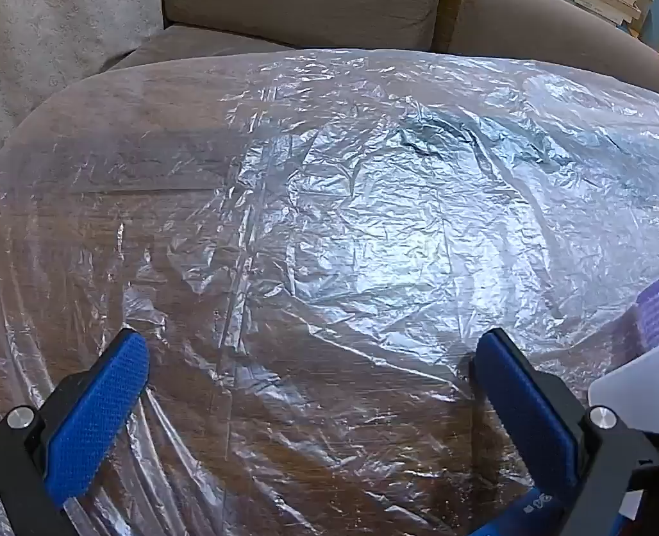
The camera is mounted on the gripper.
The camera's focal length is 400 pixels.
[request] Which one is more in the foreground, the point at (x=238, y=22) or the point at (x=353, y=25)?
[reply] the point at (x=353, y=25)
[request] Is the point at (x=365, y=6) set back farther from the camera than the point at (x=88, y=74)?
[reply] no
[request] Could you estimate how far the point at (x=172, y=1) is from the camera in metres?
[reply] 1.046 meters
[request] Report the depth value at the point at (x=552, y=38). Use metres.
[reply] 0.680 meters
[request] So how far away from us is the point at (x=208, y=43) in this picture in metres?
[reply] 1.037 meters
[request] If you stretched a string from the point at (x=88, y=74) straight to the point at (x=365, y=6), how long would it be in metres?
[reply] 0.875 meters
